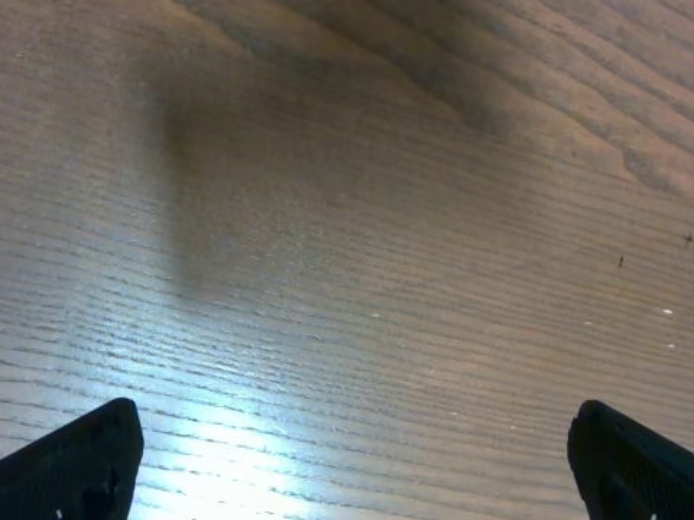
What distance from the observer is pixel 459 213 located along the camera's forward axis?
0.194 metres

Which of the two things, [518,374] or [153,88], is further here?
[518,374]

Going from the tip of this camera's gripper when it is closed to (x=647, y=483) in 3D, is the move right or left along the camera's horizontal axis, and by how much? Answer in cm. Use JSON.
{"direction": "right", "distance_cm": 4.6}

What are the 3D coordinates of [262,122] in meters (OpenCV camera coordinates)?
(-0.031, -0.051, 0.173)

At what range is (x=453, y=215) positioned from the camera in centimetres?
19.3

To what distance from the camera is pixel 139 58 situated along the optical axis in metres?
0.162

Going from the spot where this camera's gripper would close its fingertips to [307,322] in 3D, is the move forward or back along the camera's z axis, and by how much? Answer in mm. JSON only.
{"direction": "forward", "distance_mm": 91}

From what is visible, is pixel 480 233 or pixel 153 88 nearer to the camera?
pixel 153 88

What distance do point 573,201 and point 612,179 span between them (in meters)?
0.022

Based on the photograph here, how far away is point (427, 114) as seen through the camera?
18.6cm

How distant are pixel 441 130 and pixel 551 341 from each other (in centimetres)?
10.7

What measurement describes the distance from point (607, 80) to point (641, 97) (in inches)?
0.75

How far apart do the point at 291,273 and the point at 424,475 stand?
0.356 ft

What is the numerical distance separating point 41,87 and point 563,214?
0.206 metres

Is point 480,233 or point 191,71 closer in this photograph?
point 191,71

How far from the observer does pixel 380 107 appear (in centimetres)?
18.2

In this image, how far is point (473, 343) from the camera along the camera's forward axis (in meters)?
0.203

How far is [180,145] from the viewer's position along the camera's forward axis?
0.168 metres

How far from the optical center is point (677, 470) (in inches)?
2.56

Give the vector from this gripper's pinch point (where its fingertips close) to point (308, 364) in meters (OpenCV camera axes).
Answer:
(-0.015, 0.008, 0.093)

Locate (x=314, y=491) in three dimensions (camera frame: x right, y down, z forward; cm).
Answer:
(-1.4, 9.7, 19.6)

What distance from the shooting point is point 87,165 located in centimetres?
16.3

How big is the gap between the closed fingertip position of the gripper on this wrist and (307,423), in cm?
10.3

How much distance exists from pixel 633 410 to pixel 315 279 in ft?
0.562

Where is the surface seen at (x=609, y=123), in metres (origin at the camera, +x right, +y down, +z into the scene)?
(0.115, -0.060, 0.203)
